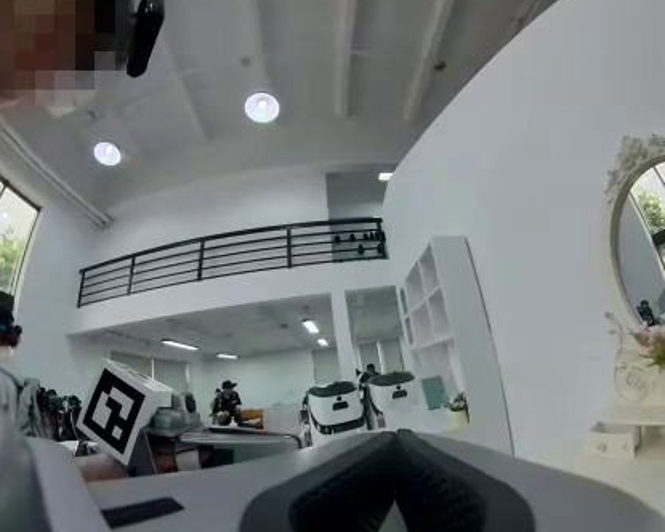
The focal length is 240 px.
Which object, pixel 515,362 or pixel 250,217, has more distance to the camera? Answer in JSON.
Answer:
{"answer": "pixel 250,217"}
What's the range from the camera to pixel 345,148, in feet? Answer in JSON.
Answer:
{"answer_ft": 15.4}
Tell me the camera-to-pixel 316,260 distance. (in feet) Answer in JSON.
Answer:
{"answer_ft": 12.2}
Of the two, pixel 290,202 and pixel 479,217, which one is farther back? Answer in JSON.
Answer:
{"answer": "pixel 290,202"}
